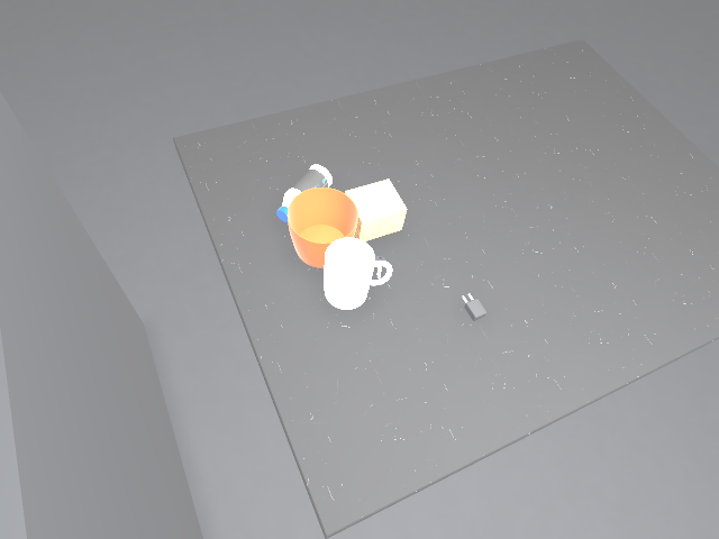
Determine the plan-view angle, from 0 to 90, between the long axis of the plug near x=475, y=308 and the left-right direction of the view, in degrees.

64°.

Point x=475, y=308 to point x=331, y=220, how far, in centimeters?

31.3 centimeters.

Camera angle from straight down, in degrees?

32°.

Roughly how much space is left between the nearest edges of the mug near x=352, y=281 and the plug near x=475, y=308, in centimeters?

14.0 centimeters.

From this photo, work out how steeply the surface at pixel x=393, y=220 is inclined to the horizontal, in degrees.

90°.

